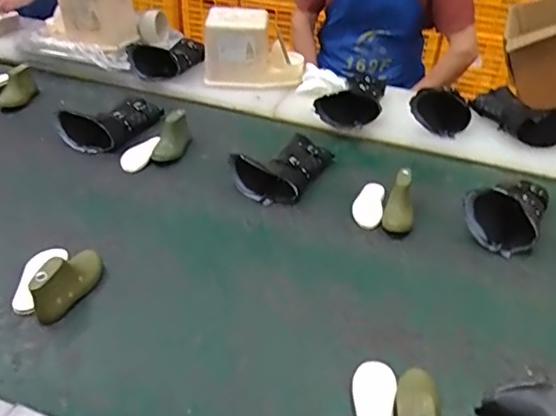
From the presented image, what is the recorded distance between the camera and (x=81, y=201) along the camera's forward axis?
102.7 cm

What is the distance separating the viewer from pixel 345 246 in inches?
37.29

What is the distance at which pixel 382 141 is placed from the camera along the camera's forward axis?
1210 millimetres

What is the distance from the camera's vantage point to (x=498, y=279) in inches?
35.46

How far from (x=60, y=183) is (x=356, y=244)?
589 mm

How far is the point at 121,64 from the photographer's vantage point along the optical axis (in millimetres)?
1418

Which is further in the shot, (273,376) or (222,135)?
(222,135)

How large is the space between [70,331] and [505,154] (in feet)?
3.072

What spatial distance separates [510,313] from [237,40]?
0.854 meters

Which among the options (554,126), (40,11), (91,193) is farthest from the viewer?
(40,11)

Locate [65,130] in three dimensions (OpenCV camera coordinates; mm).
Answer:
(-439, -160, 1108)

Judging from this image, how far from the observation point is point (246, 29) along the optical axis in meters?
1.256

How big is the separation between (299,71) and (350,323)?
757 millimetres

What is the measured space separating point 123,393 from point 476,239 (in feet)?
2.118

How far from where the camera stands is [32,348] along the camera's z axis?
741 mm

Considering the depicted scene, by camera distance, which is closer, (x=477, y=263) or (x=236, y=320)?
(x=236, y=320)

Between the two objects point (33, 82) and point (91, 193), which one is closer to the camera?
point (91, 193)

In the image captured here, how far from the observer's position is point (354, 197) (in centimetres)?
105.7

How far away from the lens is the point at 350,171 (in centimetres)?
112.9

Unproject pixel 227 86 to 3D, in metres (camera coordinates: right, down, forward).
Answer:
(-0.125, -0.302, 1.331)

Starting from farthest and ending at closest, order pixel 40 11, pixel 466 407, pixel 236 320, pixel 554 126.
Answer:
pixel 40 11 → pixel 554 126 → pixel 236 320 → pixel 466 407

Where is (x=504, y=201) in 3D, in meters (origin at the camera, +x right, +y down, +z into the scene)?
(0.392, -0.011, 0.927)

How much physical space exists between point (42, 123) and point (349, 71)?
0.865 metres
